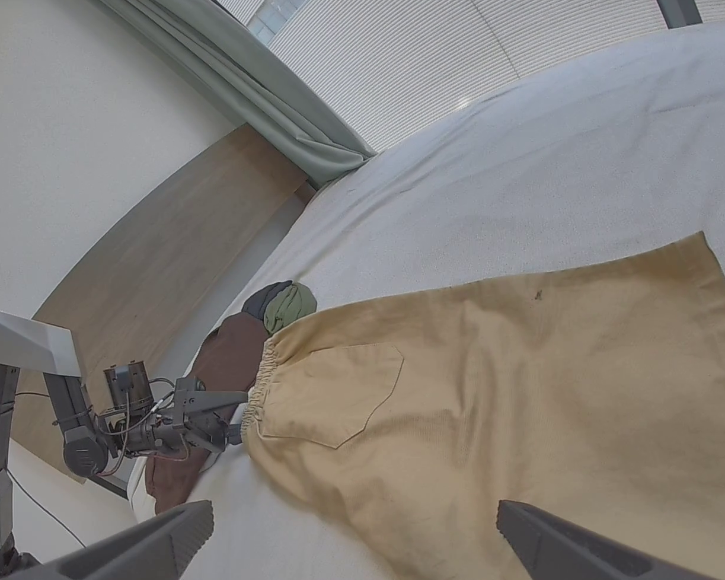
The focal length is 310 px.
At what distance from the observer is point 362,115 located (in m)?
1.253

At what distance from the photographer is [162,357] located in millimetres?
841

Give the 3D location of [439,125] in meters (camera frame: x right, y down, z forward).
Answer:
(0.253, -0.552, 0.980)

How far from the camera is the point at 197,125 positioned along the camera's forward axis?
1185 mm

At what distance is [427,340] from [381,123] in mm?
1235

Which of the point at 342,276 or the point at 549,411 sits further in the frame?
the point at 342,276

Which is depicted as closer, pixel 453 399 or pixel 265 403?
pixel 453 399

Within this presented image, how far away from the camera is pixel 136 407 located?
0.317 meters

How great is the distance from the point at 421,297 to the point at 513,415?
142mm

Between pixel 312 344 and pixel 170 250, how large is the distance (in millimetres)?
862

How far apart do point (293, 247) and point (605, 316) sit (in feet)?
2.822

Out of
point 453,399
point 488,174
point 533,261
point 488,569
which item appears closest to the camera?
point 488,569

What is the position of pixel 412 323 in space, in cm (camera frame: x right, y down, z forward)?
(4.8, 3.1, 29.3)

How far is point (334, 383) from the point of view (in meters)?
0.303

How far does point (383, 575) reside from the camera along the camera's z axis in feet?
0.491

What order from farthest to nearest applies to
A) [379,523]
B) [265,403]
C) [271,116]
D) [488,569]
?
[271,116], [265,403], [379,523], [488,569]

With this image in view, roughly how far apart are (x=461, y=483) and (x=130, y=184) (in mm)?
1294

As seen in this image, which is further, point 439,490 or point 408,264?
point 408,264

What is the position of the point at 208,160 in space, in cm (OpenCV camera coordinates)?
(-60.3, -53.8, 113.8)

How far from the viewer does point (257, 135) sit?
1326mm

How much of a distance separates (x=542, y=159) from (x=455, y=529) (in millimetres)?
467

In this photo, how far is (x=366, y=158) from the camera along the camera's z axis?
4.284 ft

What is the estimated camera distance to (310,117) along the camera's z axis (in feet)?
4.005
